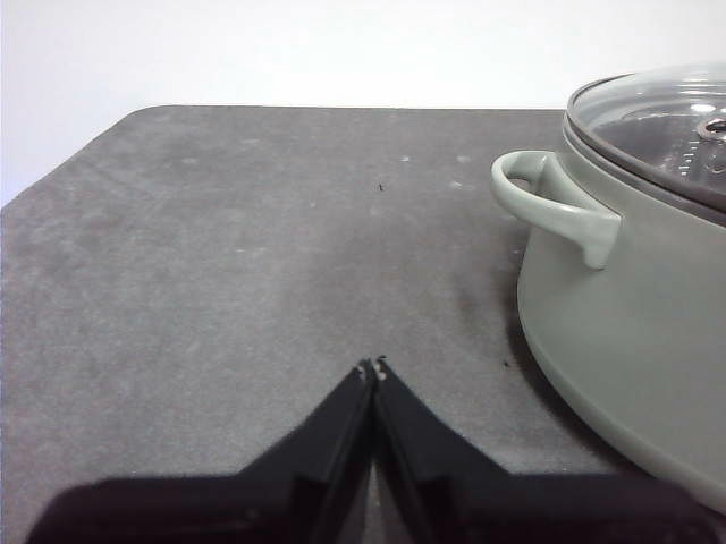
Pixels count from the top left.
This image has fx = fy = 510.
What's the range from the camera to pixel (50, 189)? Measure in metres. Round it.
0.50 metres.
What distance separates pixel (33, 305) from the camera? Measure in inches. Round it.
14 inches.
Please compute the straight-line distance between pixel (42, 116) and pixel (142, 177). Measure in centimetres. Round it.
36 centimetres.
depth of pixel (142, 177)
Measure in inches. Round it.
21 inches.
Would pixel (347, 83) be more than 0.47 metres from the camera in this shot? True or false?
True.
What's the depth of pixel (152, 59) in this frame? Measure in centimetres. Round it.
71 centimetres.
